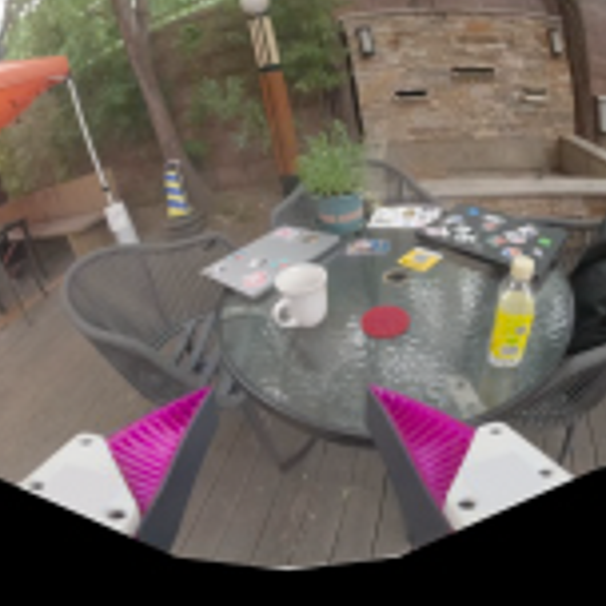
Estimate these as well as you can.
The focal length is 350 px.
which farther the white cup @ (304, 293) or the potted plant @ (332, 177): potted plant
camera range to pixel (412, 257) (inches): 31.5
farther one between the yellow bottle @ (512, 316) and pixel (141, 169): pixel (141, 169)
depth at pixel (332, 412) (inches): 19.2
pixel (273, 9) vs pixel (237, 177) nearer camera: pixel (273, 9)
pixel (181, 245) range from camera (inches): 47.7
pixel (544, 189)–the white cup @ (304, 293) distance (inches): 74.0
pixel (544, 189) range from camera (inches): 64.0
